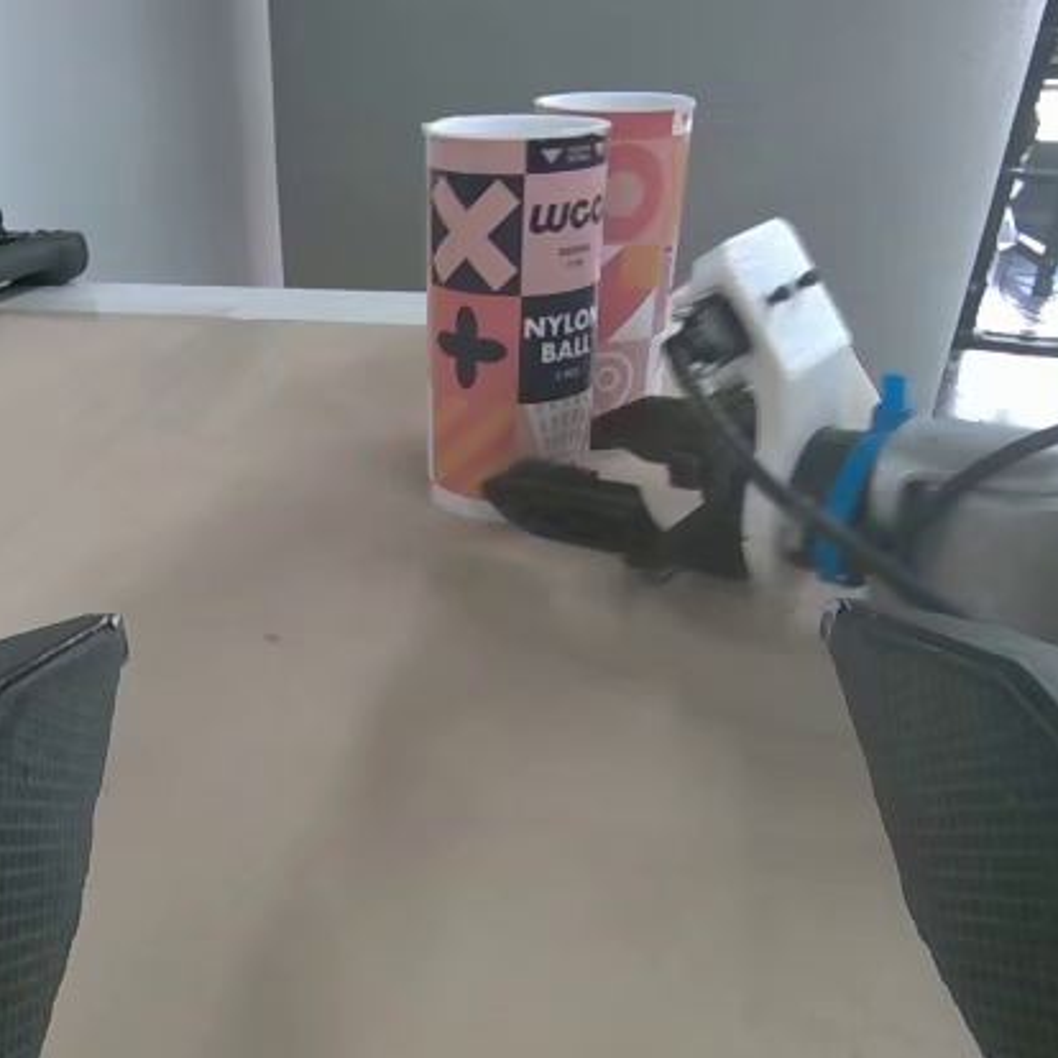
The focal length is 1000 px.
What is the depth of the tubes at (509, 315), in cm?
41.7
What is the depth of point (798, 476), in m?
0.319
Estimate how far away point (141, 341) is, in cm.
68.8
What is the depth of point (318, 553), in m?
0.403
